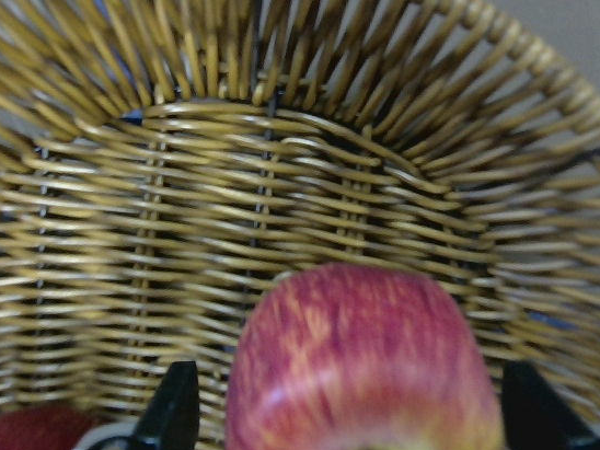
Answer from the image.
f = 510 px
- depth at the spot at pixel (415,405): 0.117 m
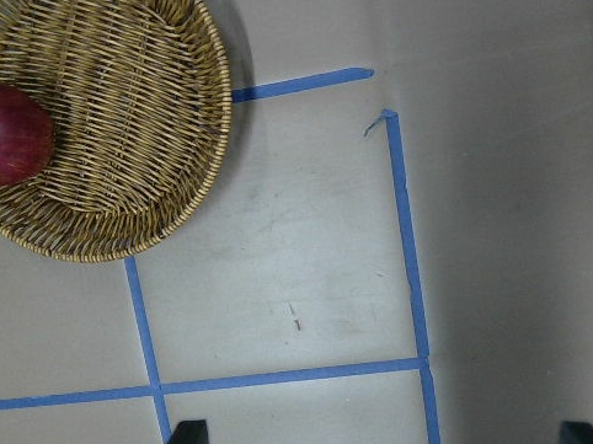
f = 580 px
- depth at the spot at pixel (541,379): 0.447 m
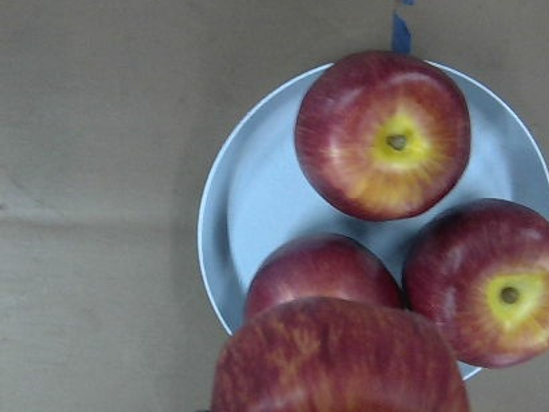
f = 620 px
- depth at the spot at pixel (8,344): 0.351 m
